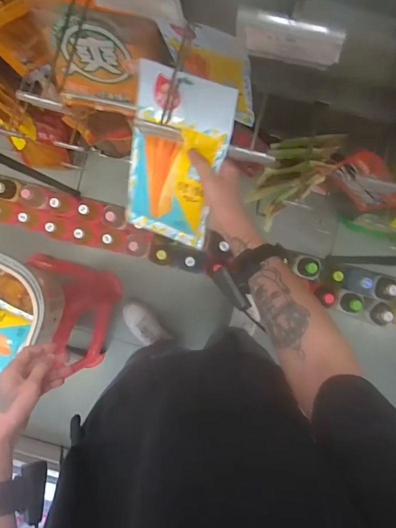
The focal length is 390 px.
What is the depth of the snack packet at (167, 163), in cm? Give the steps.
Edges: (191, 74), (152, 232)
Real size ≈ 25.3 cm
Size in pixels = sqrt((191 - 152)^2 + (232 - 74)^2) = 163 px
Depth = focal length * real size / size in pixels = 390 * 25.3 / 163 = 60.5 cm
